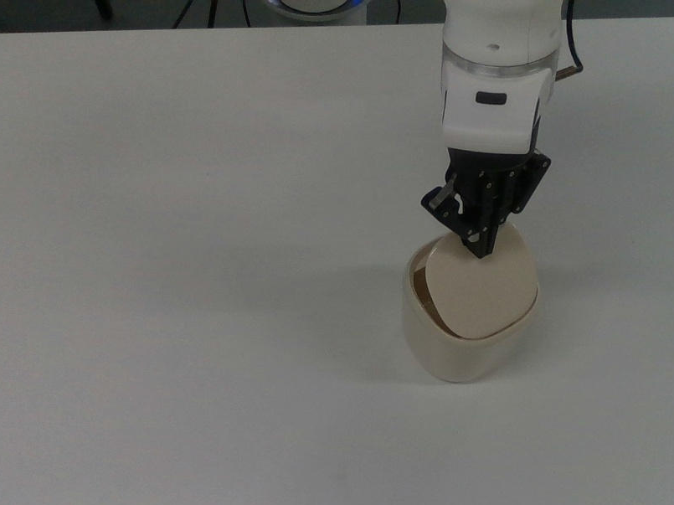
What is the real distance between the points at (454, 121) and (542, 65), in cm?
7.9
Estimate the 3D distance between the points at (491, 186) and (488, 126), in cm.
12.3
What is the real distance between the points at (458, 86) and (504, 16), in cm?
5.7
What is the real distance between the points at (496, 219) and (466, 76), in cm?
17.9
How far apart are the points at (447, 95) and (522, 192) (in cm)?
17.6
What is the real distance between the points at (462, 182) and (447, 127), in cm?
10.6
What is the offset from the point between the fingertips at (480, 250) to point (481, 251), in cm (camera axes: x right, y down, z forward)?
-0.1, 0.2, -1.7
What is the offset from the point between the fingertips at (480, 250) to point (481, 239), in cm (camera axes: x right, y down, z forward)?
-0.3, -0.8, -2.7
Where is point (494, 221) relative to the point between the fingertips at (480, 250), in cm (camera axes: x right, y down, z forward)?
0.8, -2.5, -3.8
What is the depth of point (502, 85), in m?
0.533
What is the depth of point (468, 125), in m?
0.523
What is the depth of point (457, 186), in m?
0.631
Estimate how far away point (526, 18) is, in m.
0.507
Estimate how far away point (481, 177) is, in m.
0.638
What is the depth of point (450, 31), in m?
0.541
